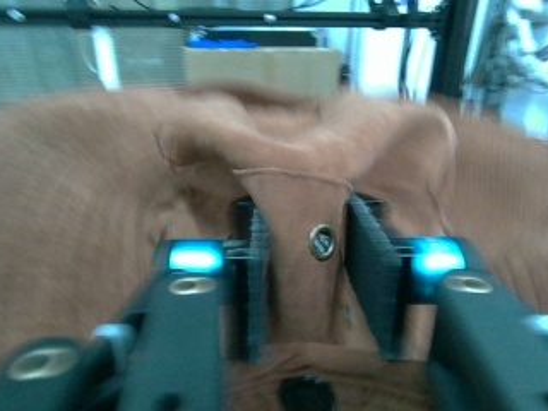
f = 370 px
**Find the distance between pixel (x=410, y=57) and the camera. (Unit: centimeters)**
roughly 116.9 cm

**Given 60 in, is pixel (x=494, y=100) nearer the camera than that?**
no

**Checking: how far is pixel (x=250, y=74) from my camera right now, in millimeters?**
roughly 1466 mm

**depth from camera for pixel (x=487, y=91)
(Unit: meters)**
roughly 2.740 m

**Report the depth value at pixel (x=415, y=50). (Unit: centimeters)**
roughly 118.2 cm

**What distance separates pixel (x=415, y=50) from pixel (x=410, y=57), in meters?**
roughly 0.037 m

